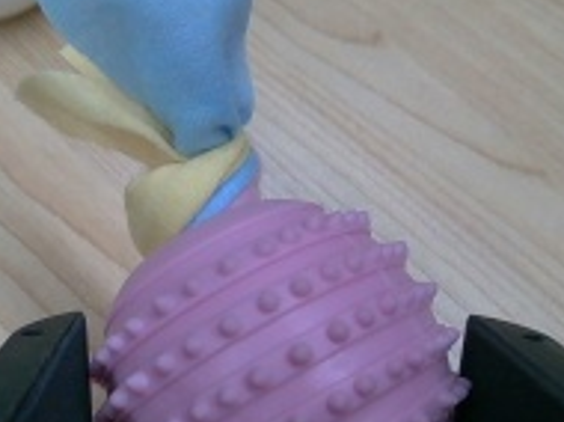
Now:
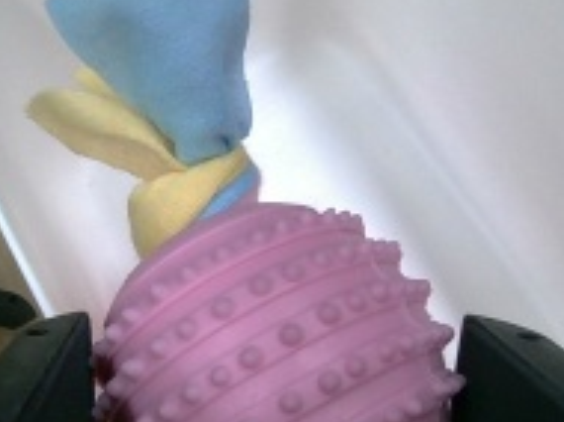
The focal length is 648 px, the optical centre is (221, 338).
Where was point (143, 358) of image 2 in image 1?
moved
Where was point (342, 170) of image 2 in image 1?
out of view
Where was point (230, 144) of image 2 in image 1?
moved
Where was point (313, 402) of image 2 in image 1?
moved
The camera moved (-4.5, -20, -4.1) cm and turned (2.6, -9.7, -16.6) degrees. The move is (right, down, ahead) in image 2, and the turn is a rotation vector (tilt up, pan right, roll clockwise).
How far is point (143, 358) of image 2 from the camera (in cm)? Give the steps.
In image 1: it moved, so can't triangulate
Depth by eye ≈ 9.0 cm
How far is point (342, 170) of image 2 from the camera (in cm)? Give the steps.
In image 1: out of view, so can't triangulate
Depth by eye ≈ 29.2 cm
